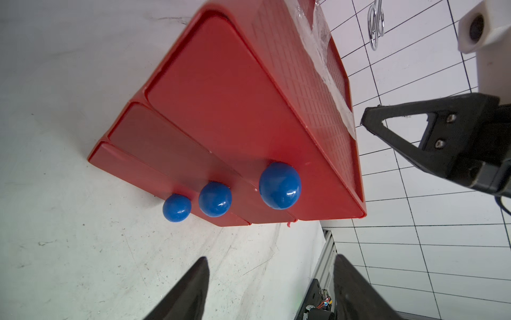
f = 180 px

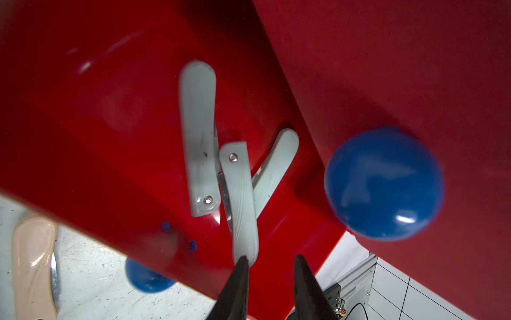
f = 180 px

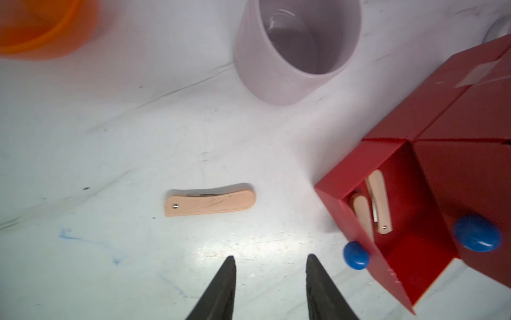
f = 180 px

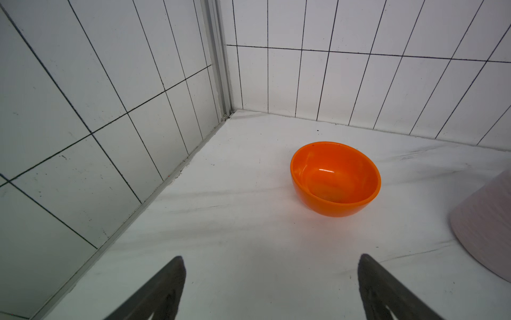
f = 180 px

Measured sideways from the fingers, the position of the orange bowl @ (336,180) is 11.3 cm to the right.
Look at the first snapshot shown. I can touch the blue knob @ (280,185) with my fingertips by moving 1.0 cm to the right, 2.1 cm up and 3.7 cm forward.
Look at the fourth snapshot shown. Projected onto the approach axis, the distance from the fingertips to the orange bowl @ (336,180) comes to 17.2 cm.
